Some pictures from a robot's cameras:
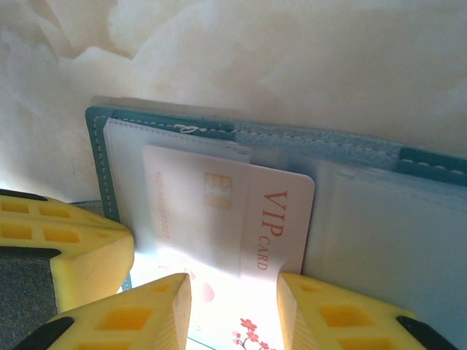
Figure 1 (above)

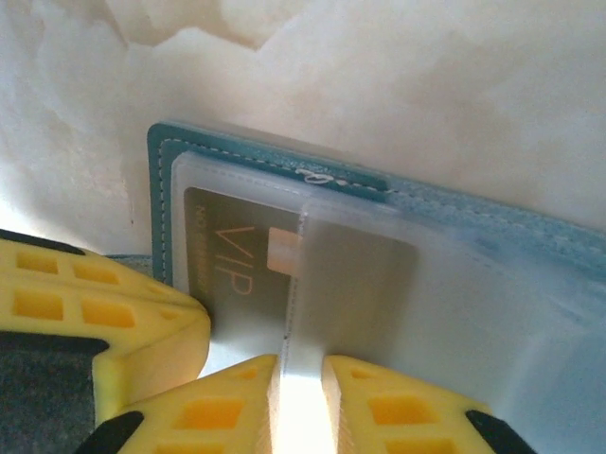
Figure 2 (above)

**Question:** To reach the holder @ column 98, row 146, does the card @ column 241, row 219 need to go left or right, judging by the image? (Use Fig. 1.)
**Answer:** Left.

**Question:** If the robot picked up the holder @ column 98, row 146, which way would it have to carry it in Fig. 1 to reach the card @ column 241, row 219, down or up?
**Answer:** Down.

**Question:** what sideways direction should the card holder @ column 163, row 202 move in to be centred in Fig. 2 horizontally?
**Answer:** Right.

